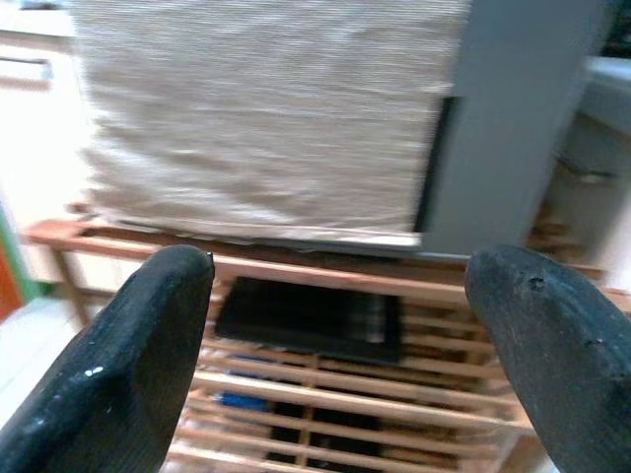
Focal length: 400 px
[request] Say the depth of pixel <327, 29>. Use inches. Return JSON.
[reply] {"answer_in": 12}
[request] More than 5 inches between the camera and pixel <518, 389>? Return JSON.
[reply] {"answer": false}
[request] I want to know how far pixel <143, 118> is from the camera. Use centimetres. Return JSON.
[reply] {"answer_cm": 35}
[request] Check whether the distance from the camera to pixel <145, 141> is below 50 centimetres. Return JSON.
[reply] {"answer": true}
